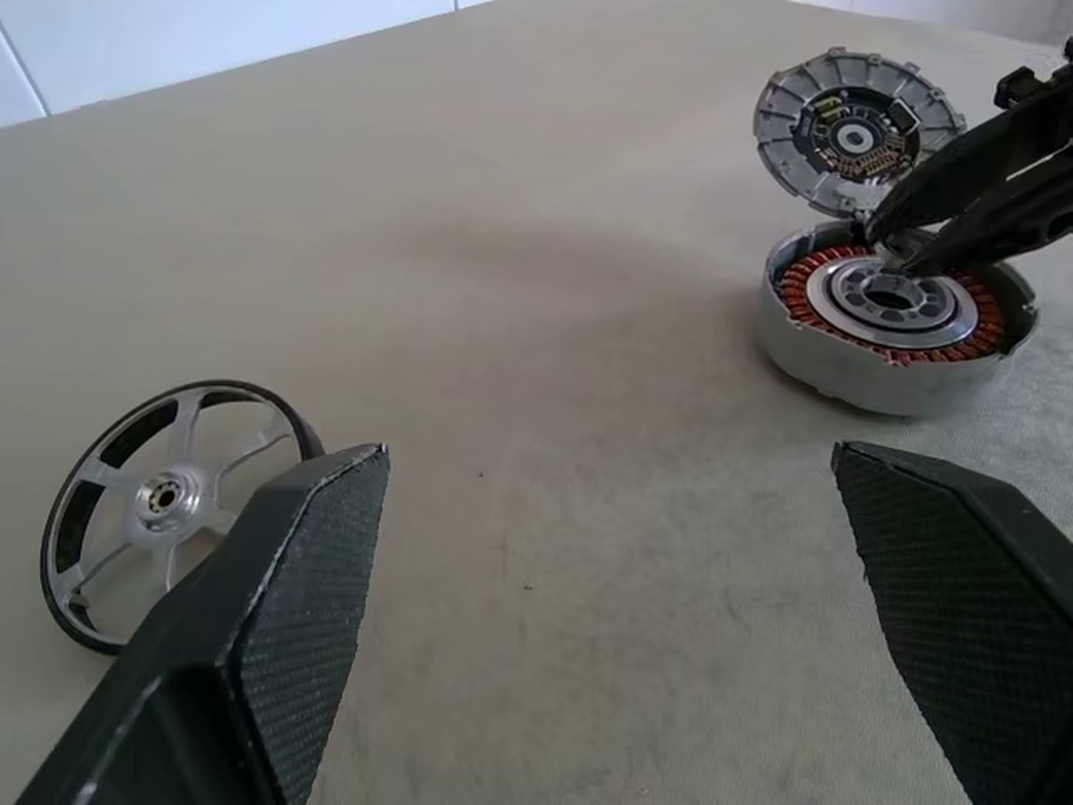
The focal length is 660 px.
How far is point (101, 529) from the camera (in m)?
0.204
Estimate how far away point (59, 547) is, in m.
0.192
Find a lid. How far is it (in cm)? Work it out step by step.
Pixel: (844, 124)
Edge pixels: (778, 182), (912, 65)
Apparent size = √((912 - 778)² + (182 - 65)²) = 178 px
True size ≈ 7.2 cm
Distance from the camera = focal length · true size / apparent size = 660 · 7.2 / 178 = 26.7 cm
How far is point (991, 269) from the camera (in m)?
0.250
